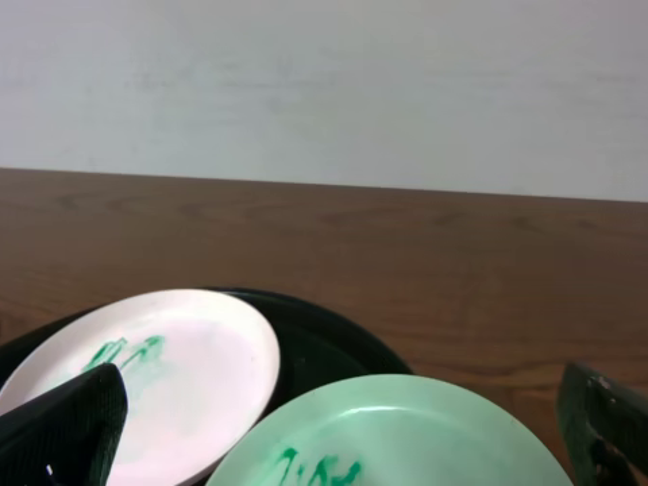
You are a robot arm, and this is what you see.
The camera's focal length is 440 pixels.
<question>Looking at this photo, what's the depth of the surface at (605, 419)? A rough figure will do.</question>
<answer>The camera is 8 centimeters from the surface at (605, 419).</answer>
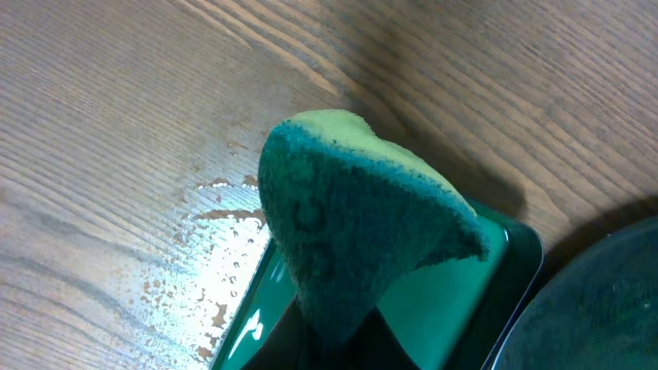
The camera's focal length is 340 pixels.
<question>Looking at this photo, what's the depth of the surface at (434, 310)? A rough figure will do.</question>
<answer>The camera is 28 centimeters from the surface at (434, 310).</answer>
